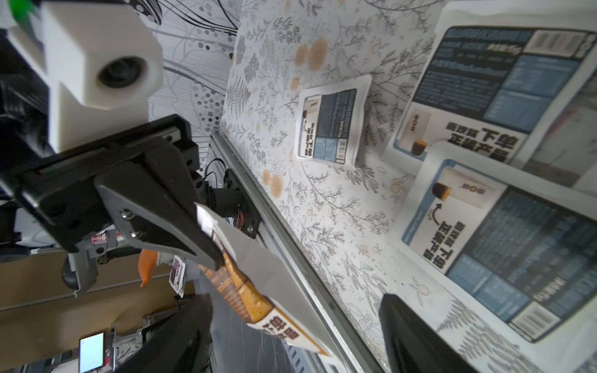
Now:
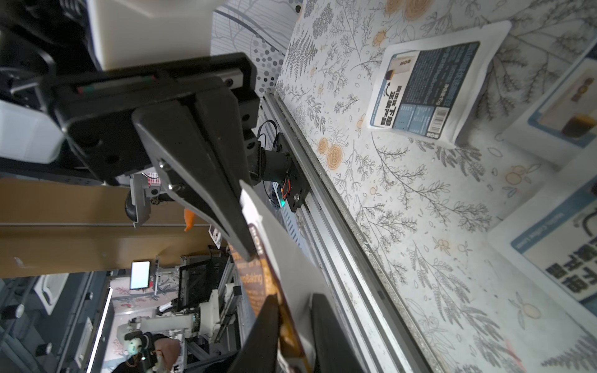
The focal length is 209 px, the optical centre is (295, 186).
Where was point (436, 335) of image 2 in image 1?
[372, 330]
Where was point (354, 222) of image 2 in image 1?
[301, 243]
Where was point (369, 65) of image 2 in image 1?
[291, 106]
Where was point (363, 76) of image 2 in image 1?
[288, 114]
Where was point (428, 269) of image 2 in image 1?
[358, 273]
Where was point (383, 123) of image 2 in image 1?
[307, 154]
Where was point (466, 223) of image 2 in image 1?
[374, 228]
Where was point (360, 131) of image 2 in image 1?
[292, 161]
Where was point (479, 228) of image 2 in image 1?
[383, 231]
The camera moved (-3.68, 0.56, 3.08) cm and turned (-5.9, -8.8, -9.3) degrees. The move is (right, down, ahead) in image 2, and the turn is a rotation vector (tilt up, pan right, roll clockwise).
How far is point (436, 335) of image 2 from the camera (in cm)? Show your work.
Same point in image 1: (372, 330)
Lens distortion: small, but non-square pixels can throw off triangulation
Estimated depth ≈ 19.6 cm
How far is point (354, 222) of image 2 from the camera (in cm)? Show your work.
Same point in image 1: (301, 243)
Lens distortion: small
Without the rotation = (301, 243) rotated by (5.9, 8.8, 9.3) degrees = (325, 224)
Parallax in x = 325 - 354 = -29 px
Pixels from centre = 325 - 295 = 30 px
Depth = (focal length × move right - pixels from centre × move ahead) / parallax = (209 × (-3.68) - 30 × 3.08) / (-29) = (-769.12 - 92.4) / (-29) = -861.52 / (-29) = 29.7 cm
